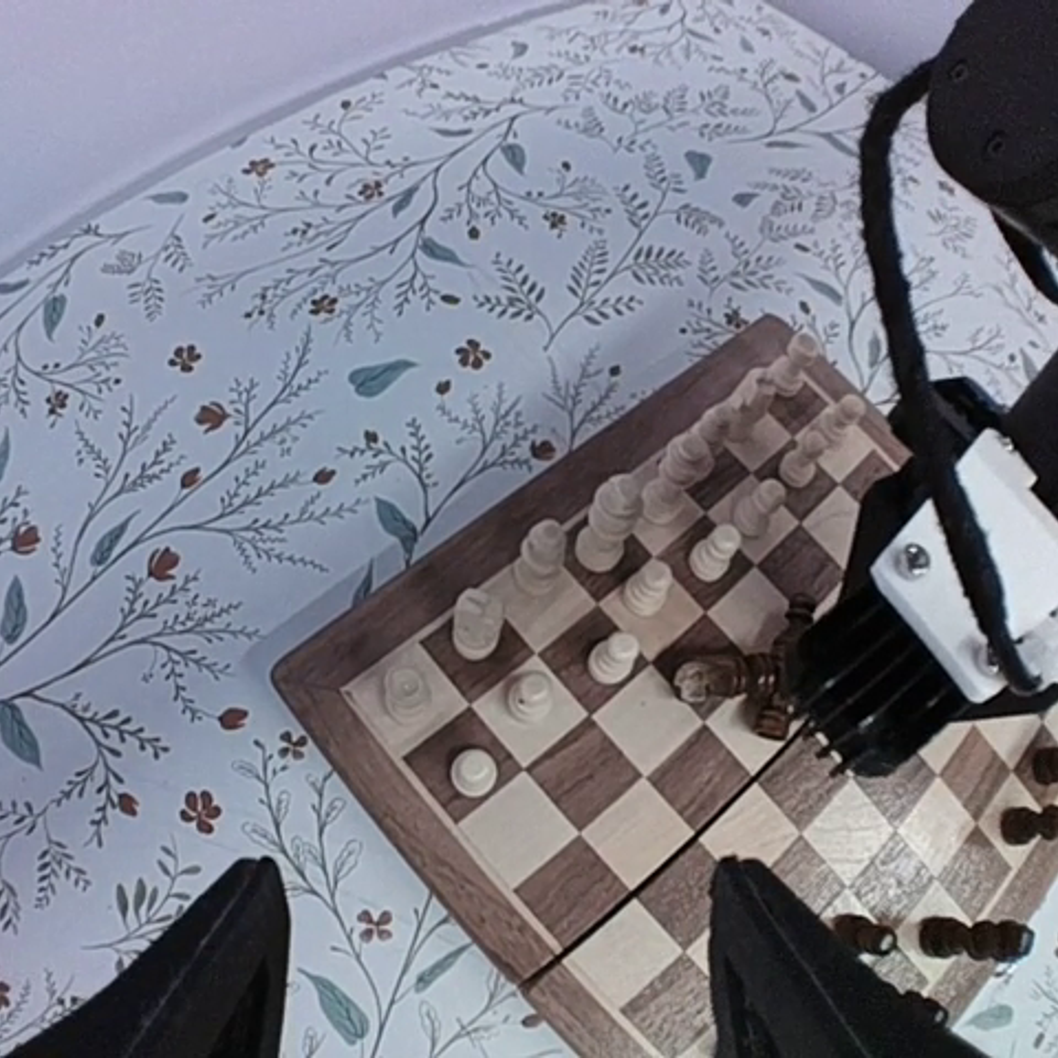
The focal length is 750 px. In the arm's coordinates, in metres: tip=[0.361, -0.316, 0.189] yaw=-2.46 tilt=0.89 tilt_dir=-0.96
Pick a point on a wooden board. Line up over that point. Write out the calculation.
Wooden board: pixel (618, 803)
Where the gripper would land: (462, 870)
Gap right in the image ≈ 0.055 m
Gap up in the image ≈ 0.023 m
Image right, in the arm's axes = (cos(yaw), sin(yaw)) = (cos(-2.46), sin(-2.46)) = (-0.777, -0.630)
Image up, in the arm's axes = (-sin(yaw), cos(yaw)) = (0.630, -0.777)
Move = gap right × image right + gap up × image up = 0.055 × (-0.777, -0.630) + 0.023 × (0.630, -0.777) = (-0.028, -0.053) m
Target = tip + move = (0.361, -0.316) + (-0.028, -0.053) = (0.333, -0.369) m
Length of the move = √((-0.028)² + (-0.053)²) = 0.060 m
Lined up before moving (within 0.02 m)? 0.060 ≥ 0.02, so no
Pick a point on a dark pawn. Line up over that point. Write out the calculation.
Dark pawn: pixel (1023, 825)
Where the gripper would land: (462, 870)
Gap right in the image ≈ 0.226 m
Gap up in the image ≈ -0.006 m, ignoring height (the point only appears above the landing spot because of the viewpoint)
Image right, in the arm's axes = (cos(yaw), sin(yaw)) = (cos(-2.46), sin(-2.46)) = (-0.777, -0.630)
Image up, in the arm's axes = (-sin(yaw), cos(yaw)) = (0.630, -0.777)
Move = gap right × image right + gap up × image up = 0.226 × (-0.777, -0.630) + (-0.006) × (0.630, -0.777) = (-0.179, -0.138) m
Target = tip + move = (0.361, -0.316) + (-0.179, -0.138) = (0.182, -0.454) m
Length of the move = √((-0.179)² + (-0.138)²) = 0.226 m
Lined up before moving (within 0.02 m)? 0.226 ≥ 0.02, so no
